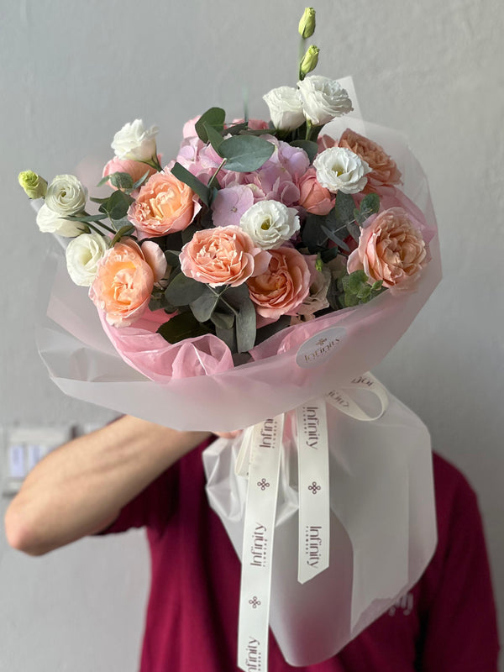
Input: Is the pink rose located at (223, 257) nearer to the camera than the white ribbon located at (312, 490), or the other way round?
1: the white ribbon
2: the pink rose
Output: 2
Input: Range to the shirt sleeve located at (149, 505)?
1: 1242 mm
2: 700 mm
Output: 1
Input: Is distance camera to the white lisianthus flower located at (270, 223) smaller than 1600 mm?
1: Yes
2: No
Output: 1
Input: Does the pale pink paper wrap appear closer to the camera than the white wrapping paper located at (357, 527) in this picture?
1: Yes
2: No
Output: 1
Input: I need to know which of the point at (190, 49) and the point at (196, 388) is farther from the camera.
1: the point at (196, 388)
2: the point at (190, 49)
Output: 2
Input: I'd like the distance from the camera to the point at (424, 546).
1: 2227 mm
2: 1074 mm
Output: 2
